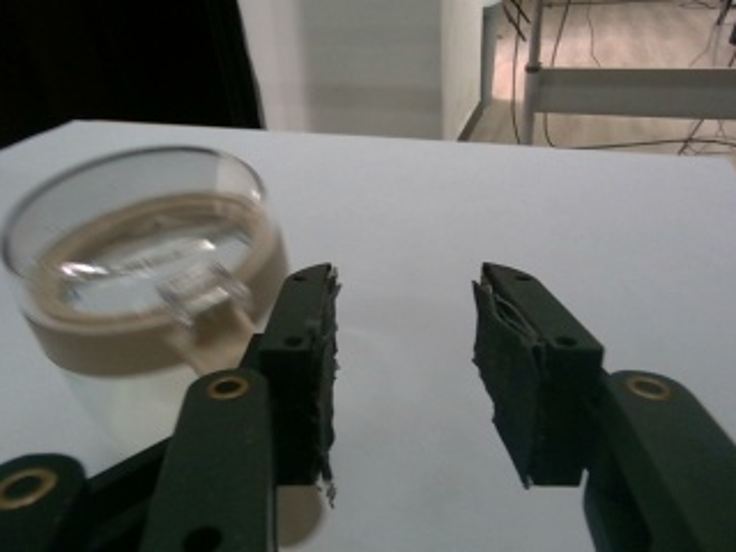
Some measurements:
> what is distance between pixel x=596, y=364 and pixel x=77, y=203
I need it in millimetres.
178 mm
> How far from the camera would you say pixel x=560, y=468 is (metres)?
0.08 m
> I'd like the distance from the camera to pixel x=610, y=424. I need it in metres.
0.07 m
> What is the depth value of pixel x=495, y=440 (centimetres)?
20 cm
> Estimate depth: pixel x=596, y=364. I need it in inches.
3 in
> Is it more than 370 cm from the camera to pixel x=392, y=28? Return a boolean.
false
